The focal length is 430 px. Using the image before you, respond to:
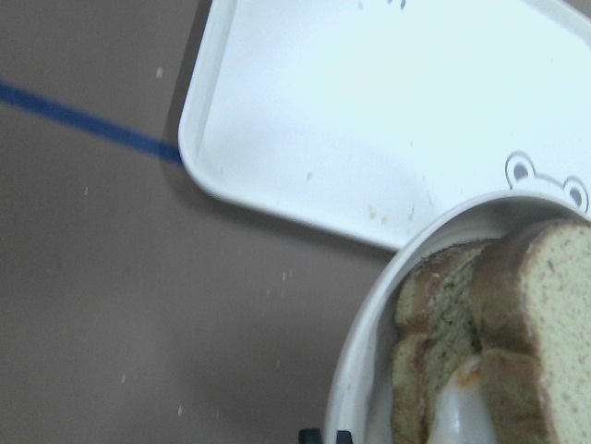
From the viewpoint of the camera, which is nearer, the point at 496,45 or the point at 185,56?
the point at 185,56

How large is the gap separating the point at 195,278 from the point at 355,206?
0.116m

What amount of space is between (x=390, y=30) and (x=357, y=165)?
4.33 inches

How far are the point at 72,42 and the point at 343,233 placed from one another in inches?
7.70

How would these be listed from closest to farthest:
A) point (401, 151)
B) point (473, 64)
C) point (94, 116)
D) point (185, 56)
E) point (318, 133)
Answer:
point (94, 116) → point (185, 56) → point (318, 133) → point (401, 151) → point (473, 64)

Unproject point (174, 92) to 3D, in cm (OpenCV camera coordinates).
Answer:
(-7.2, -7.9, 25.5)

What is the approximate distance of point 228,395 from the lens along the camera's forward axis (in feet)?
0.815

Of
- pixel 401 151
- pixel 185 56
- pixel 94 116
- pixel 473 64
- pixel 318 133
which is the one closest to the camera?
pixel 94 116

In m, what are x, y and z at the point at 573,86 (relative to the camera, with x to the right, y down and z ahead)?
(0.257, -0.127, 0.395)

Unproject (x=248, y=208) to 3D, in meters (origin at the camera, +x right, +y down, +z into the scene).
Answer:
(-0.029, -0.010, 0.263)

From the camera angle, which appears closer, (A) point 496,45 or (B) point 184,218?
(B) point 184,218

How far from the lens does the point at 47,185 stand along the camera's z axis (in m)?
0.226

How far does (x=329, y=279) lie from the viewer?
0.281 meters

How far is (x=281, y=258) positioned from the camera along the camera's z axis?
0.269 meters

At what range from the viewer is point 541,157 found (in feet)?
1.198

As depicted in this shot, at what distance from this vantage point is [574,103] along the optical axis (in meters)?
0.392

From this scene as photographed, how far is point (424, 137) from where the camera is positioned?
31.9cm

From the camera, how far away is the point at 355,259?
0.289 m

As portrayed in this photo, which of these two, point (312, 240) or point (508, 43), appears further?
point (508, 43)

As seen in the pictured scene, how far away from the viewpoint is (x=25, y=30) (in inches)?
9.04

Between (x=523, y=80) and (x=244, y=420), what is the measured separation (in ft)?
1.139

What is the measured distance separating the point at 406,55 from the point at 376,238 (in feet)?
0.468

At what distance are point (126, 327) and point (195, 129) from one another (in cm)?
11.9
